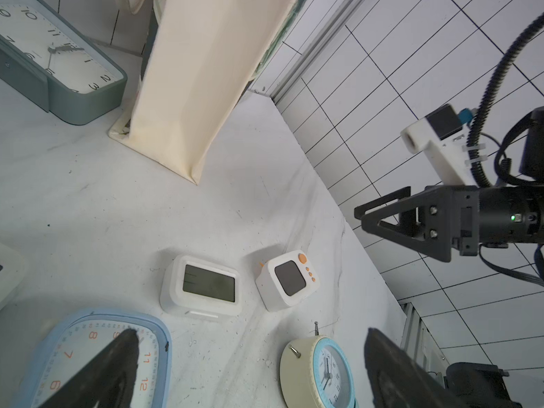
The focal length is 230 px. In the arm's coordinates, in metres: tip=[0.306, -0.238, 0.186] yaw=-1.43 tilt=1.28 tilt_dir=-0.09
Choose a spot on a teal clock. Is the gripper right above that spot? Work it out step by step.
Teal clock: at (12, 34)
Spot straight below the gripper: (124, 384)
Offset right in the picture ≈ -0.217 m
Offset up in the picture ≈ 0.264 m
Picture right, in the arm's axes = (cos(yaw), sin(yaw)) = (cos(-1.43), sin(-1.43)) = (0.140, -0.990)
Picture up, in the arm's axes = (-sin(yaw), cos(yaw)) = (0.990, 0.140)
Move = offset right × picture right + offset up × picture up = -0.217 × (0.140, -0.990) + 0.264 × (0.990, 0.140) = (0.231, 0.252) m
Target = tip + move = (0.306, -0.238) + (0.231, 0.252) = (0.537, 0.014) m
Length of the move = √(0.231² + 0.252²) = 0.342 m
Lined up (within 0.02 m)? 0.342 ≥ 0.02, so no
